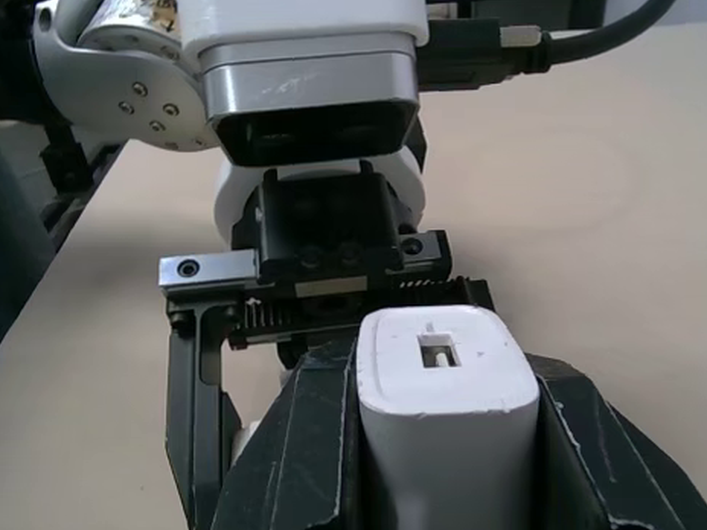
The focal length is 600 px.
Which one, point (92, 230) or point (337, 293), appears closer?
point (337, 293)

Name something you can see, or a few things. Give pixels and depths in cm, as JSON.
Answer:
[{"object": "white charger", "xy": [448, 440], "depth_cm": 6.5}]

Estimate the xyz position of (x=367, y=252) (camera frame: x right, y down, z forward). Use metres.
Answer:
(0.004, -0.003, 0.145)

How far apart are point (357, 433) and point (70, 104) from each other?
0.688ft

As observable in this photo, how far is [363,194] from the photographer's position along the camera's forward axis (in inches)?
6.11

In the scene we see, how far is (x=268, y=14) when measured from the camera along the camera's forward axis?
0.105 meters

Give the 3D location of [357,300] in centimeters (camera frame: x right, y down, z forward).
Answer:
(0.1, 0.9, 15.7)

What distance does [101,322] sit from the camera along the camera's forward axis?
248 millimetres

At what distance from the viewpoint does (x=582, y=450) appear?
0.204 feet

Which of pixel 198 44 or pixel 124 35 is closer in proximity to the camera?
pixel 198 44

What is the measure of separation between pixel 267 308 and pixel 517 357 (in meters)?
0.095

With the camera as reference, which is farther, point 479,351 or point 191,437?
point 191,437

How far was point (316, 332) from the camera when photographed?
0.527 ft

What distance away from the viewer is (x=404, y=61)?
4.36 inches

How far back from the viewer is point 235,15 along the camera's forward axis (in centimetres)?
10.5

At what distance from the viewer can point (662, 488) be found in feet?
0.193

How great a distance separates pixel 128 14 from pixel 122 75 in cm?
2.0

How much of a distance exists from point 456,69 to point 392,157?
0.120ft
